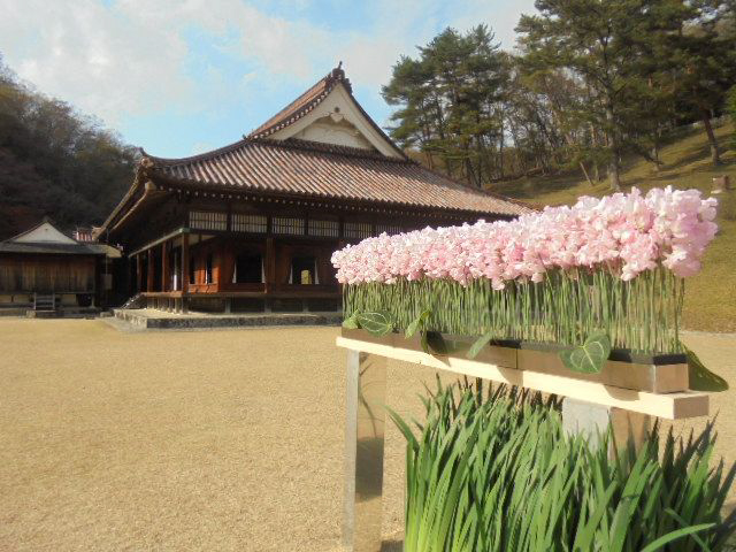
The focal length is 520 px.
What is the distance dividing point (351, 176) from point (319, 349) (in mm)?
8183

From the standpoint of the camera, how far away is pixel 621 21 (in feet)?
82.4

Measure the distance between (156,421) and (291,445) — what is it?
4.78 feet

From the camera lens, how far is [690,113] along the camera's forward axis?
28641mm

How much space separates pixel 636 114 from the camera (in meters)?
26.4

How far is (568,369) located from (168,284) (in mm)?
17736

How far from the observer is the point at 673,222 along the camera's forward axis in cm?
126

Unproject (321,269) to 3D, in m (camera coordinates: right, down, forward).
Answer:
(-1.43, -0.19, 15.78)

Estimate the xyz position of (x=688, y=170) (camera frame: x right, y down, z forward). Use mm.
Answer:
(17559, -5769, 28250)

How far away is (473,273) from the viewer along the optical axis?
6.00ft

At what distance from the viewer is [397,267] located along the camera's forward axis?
2270 millimetres

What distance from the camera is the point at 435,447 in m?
1.83

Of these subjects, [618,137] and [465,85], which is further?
[465,85]

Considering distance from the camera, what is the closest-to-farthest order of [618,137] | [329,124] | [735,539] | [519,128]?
[735,539] < [329,124] < [618,137] < [519,128]

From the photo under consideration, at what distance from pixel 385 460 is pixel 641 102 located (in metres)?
29.2

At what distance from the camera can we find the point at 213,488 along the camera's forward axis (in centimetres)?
315

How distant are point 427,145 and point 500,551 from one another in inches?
1424

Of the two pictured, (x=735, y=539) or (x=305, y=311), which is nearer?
(x=735, y=539)

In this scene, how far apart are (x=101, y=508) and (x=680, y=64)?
30705mm

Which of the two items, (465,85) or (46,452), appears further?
(465,85)

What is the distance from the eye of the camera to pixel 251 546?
8.12 ft

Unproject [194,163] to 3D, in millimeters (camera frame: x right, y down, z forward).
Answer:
(-4621, -2994, 13758)

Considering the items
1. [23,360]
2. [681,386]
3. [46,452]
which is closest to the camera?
[681,386]
